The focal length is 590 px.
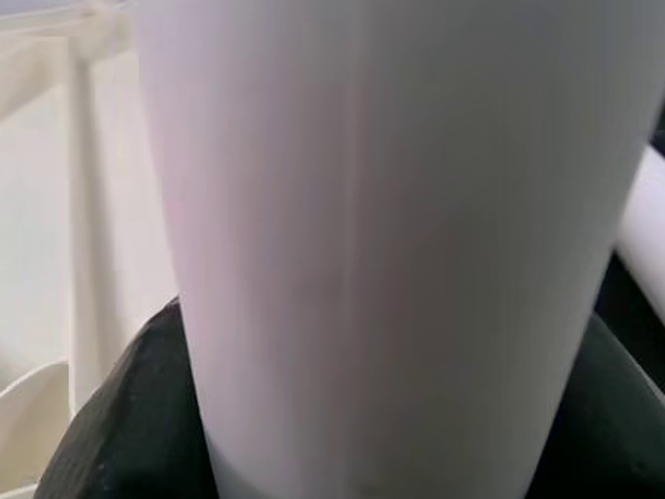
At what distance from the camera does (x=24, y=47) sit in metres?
0.40

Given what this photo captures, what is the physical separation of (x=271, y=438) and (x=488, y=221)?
28 mm

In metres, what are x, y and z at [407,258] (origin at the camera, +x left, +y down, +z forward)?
(-0.007, 0.001, 0.055)

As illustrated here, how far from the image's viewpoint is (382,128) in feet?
0.16

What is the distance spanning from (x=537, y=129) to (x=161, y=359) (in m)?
0.04

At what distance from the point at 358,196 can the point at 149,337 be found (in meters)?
0.03

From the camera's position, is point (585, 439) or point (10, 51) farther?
point (10, 51)

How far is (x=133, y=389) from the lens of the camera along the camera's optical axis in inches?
2.38

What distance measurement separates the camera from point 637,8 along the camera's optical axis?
0.05 m

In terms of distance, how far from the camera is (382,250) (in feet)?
0.18

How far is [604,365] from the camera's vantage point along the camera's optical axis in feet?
0.21

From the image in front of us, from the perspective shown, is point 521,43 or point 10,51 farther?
point 10,51

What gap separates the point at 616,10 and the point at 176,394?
0.05 meters

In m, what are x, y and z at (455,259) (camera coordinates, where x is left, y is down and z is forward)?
(-0.011, 0.001, 0.055)

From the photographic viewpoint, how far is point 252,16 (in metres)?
0.05

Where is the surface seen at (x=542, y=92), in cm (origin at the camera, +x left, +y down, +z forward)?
(-1.7, -1.3, 4.9)

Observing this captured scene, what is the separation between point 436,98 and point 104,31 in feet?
1.36

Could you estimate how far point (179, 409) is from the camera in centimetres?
6.0

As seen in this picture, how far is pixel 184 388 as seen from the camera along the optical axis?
62mm

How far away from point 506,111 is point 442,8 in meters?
0.01
